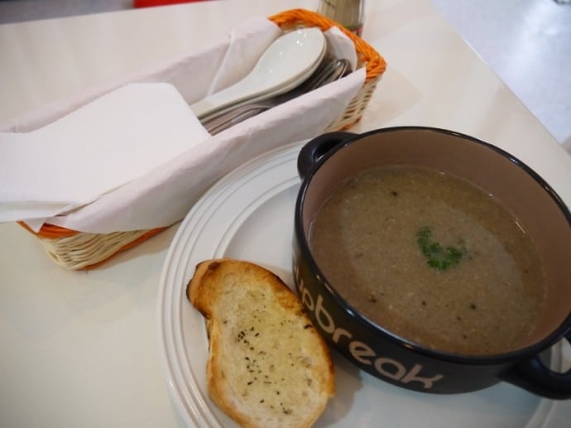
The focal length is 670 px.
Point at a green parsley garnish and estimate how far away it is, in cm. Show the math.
Position in the image: (438, 251)
Endpoints: (416, 235), (458, 263)
Size in the image = √((458 − 416)² + (263 − 235)²) = 50 px
Physical size ≈ 2.6 cm
Distance = focal length × physical size ÷ size in the image = 670 × 2.6 ÷ 50 = 34.8 cm
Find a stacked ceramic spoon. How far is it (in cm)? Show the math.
Position in the image: (273, 79)
Endpoints: (200, 121), (326, 48)
Size in the image = √((326 − 200)² + (121 − 48)²) = 146 px
Physical size ≈ 9.6 cm
Distance = focal length × physical size ÷ size in the image = 670 × 9.6 ÷ 146 = 44.1 cm
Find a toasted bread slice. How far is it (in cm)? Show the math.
Position in the image: (261, 347)
Endpoints: (214, 261), (302, 425)
Size in the image = √((302 − 214)² + (425 − 261)²) = 186 px
Physical size ≈ 9.1 cm
Distance = focal length × physical size ÷ size in the image = 670 × 9.1 ÷ 186 = 32.8 cm
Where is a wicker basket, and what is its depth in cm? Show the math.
Position in the image: (116, 242)
Endpoints: (56, 262), (367, 44)
Size in the image = √((367 − 56)² + (262 − 44)²) = 380 px
Physical size ≈ 21.1 cm
Distance = focal length × physical size ÷ size in the image = 670 × 21.1 ÷ 380 = 37.2 cm
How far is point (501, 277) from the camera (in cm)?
34.6
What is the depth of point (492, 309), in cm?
33.4
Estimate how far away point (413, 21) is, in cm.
55.7
